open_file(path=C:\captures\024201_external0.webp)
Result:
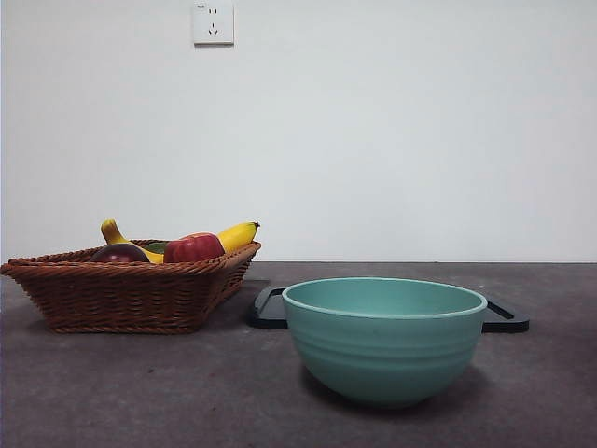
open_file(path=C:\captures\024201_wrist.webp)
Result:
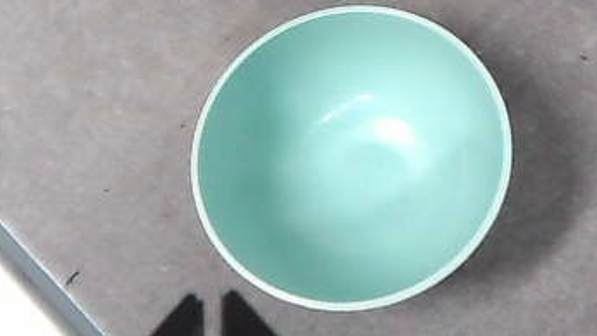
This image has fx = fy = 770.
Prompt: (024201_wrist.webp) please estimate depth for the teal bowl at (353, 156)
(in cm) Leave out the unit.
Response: 34.1

